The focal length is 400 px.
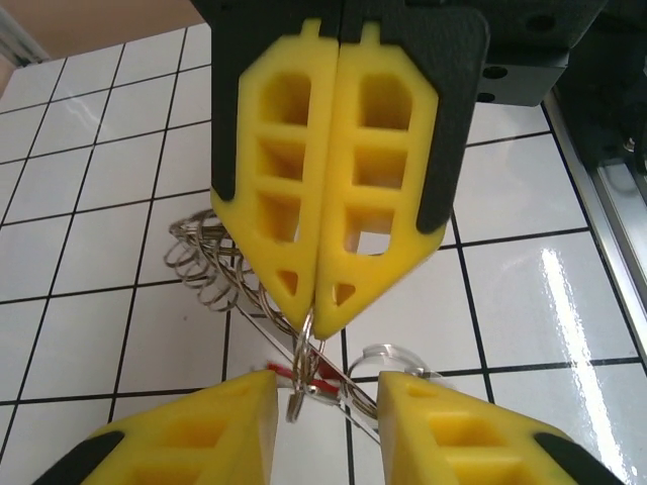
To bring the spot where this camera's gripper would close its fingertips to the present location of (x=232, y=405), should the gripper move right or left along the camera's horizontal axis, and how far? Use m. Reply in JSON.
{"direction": "left", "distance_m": 0.018}

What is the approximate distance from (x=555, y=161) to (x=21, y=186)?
1.940 ft

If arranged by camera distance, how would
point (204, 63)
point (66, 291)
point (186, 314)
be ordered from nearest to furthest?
1. point (186, 314)
2. point (66, 291)
3. point (204, 63)

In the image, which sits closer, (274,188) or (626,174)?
(274,188)

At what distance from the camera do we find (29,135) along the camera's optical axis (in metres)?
0.533

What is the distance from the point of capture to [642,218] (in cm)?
30.3

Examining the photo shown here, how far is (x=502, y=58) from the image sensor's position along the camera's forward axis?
10.5 cm

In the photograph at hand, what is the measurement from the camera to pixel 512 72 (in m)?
0.108

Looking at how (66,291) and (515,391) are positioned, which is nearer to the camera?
(515,391)

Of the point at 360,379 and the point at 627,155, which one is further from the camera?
the point at 627,155

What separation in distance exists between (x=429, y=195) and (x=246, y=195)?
0.039m

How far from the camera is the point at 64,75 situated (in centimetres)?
58.1

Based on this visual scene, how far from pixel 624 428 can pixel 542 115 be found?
0.262 meters

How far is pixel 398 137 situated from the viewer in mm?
77

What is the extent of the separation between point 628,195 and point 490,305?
144 millimetres

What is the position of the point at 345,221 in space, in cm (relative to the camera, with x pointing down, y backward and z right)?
(-0.5, -8.5, 0.5)

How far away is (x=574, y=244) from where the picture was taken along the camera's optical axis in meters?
0.306

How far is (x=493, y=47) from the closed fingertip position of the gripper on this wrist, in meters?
0.097

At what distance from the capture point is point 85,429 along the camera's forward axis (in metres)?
0.329

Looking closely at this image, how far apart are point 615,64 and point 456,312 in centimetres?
24.4

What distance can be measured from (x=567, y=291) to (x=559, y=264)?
0.022m

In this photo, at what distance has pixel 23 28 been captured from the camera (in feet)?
2.116

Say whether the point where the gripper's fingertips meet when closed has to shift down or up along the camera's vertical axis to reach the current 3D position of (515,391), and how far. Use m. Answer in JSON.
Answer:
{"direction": "down", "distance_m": 0.066}

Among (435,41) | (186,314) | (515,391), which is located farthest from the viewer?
(186,314)

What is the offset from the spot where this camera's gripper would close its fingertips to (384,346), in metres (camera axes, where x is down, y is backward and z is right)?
(0.043, -0.210, 0.047)

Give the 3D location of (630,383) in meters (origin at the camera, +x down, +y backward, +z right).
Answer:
(0.090, -0.258, 0.201)

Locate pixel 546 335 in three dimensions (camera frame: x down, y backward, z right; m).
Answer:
(0.065, -0.282, 0.160)
